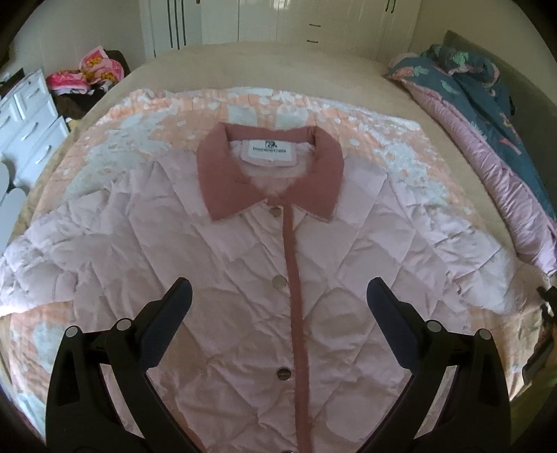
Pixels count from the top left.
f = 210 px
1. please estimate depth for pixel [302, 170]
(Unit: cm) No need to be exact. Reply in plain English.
Seen from the camera, pixel [302, 170] lies at a depth of 32 cm.
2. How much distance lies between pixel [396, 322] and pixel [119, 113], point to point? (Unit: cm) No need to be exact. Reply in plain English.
The vector from pixel [396, 322] to pixel [119, 113] has a length of 72 cm.
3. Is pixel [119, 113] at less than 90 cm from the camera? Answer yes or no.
Yes.
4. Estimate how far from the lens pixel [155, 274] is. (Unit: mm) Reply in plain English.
The depth of pixel [155, 274] is 209 mm.
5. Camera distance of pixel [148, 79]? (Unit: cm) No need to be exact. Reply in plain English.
From the viewpoint of this photo, pixel [148, 79] is 66 cm away.
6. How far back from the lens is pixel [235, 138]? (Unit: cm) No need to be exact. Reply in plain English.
Pixel [235, 138] has a depth from the camera of 36 cm.
